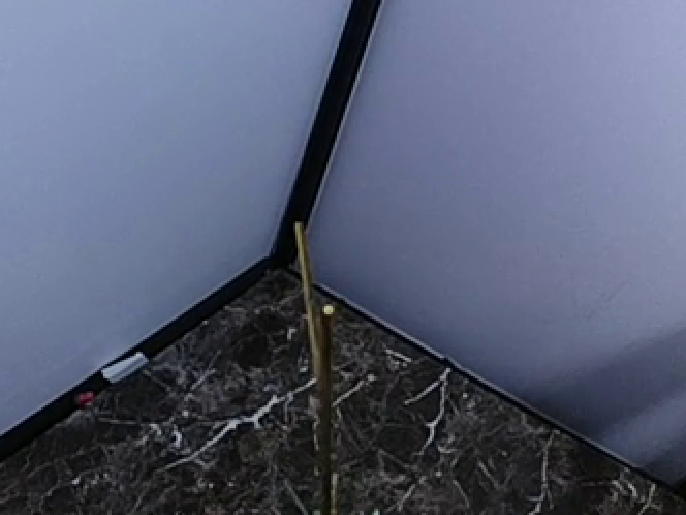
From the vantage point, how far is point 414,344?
1.024 meters

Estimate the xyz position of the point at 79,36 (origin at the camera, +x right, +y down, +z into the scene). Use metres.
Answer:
(-0.209, -0.174, 0.516)

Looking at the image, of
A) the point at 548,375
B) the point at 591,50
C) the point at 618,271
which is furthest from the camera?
the point at 548,375

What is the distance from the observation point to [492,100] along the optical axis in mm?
904

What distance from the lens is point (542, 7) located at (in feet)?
2.697

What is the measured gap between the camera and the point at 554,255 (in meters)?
0.942

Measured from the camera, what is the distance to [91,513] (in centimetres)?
63.2

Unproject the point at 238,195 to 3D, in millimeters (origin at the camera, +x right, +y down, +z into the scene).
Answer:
(-136, -81, 917)

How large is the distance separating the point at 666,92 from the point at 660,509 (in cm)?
55.0

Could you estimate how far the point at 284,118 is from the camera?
92.1 cm

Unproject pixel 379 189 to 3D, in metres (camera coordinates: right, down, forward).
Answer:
(0.053, -0.100, 1.041)

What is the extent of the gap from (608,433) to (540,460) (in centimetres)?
17.5

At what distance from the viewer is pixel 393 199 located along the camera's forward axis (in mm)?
1034

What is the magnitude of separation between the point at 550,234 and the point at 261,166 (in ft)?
1.312

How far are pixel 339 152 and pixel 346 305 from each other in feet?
0.750

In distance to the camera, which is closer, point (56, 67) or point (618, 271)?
point (56, 67)

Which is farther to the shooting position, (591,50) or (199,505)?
(591,50)

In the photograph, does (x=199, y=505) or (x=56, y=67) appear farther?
(x=199, y=505)

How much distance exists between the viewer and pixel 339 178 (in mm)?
1069

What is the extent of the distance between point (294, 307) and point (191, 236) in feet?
0.690

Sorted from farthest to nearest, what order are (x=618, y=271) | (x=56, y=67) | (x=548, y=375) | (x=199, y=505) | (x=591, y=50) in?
(x=548, y=375)
(x=618, y=271)
(x=591, y=50)
(x=199, y=505)
(x=56, y=67)

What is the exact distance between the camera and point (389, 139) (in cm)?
100.2

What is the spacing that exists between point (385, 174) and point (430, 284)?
0.581 ft
